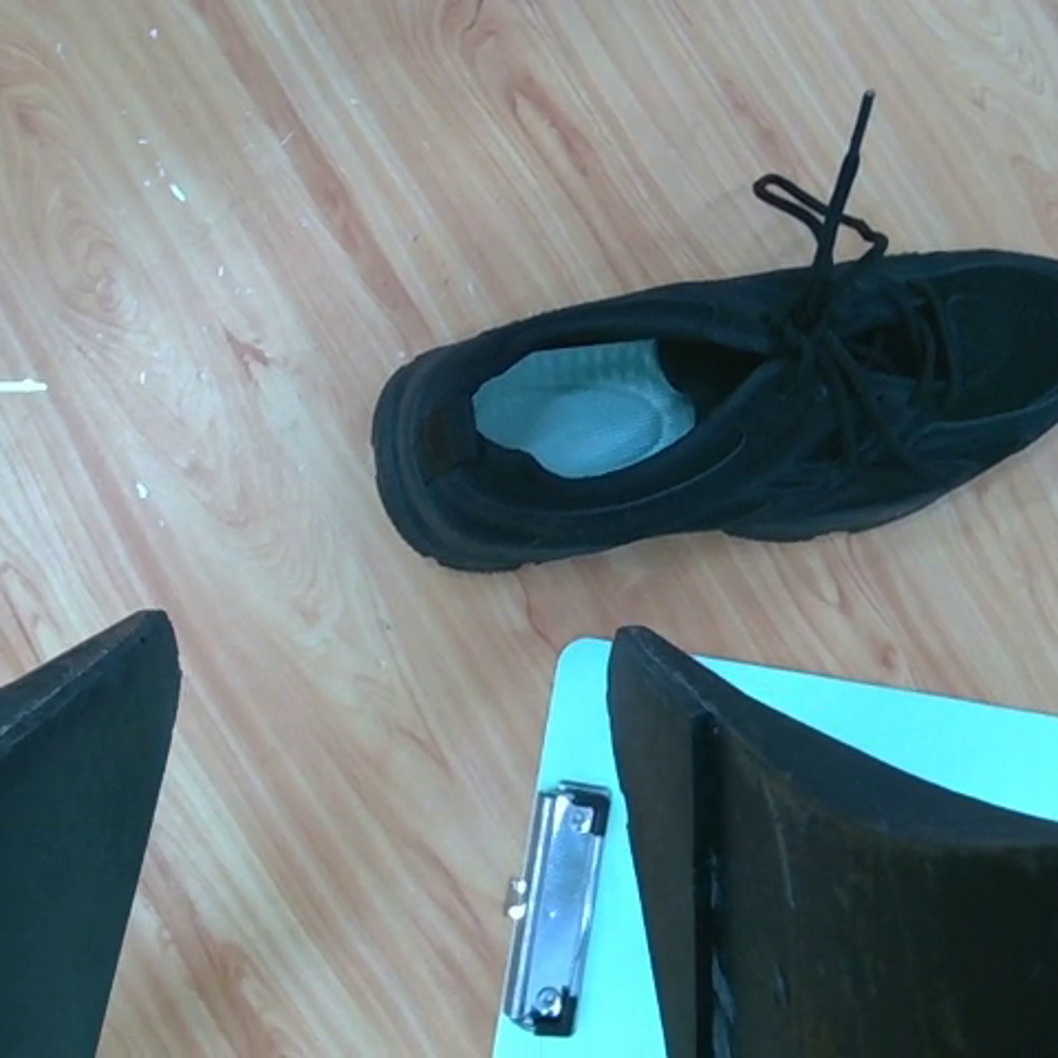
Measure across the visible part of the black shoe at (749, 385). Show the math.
Physical size ≈ 22.9 cm
Edges: (446, 564), (978, 251)
Size in the image = √((978 - 446)² + (564 - 251)²) = 617 px
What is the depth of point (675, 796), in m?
0.106
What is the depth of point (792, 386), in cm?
29.0
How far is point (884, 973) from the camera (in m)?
0.059
